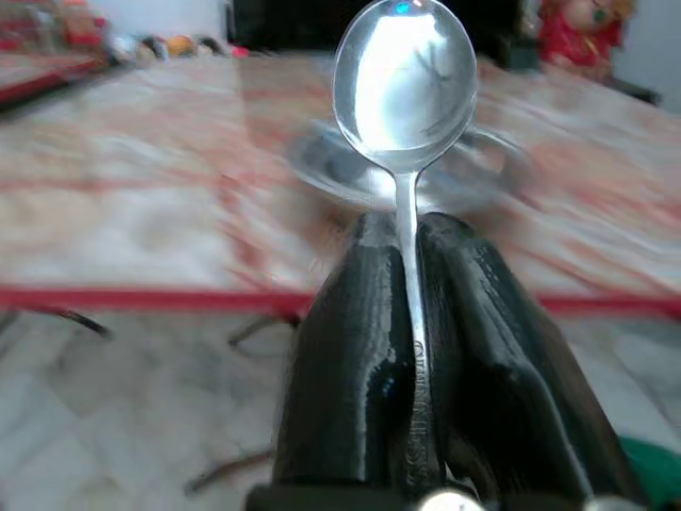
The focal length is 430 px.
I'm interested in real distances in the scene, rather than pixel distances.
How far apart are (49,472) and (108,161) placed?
846 millimetres

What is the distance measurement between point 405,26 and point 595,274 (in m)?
0.207

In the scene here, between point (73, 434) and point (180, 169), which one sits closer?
point (180, 169)

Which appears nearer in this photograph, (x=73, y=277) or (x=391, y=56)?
(x=391, y=56)

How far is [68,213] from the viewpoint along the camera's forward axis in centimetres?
30.7

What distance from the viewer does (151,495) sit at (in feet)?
2.810

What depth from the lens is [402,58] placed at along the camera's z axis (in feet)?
0.401

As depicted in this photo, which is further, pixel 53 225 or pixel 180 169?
pixel 180 169

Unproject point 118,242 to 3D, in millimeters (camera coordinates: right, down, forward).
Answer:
(-144, -5, 273)

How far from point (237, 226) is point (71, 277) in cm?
10.3

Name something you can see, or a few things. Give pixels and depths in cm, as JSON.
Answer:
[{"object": "spoon", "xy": [403, 80], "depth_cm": 12.1}]

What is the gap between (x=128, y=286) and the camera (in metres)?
0.236

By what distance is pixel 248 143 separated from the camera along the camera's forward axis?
17.65 inches

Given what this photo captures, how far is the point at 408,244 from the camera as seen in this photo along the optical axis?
0.294 ft

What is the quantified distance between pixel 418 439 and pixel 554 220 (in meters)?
0.285

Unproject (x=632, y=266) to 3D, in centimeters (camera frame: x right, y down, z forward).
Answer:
(18.6, 1.1, 26.4)

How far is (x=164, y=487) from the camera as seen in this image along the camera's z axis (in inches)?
34.37

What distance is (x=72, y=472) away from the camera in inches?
35.21
